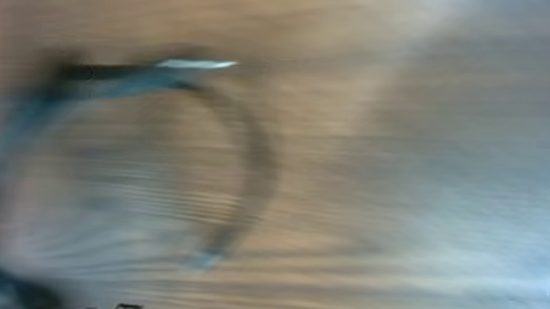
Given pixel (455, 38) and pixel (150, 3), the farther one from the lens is pixel (150, 3).
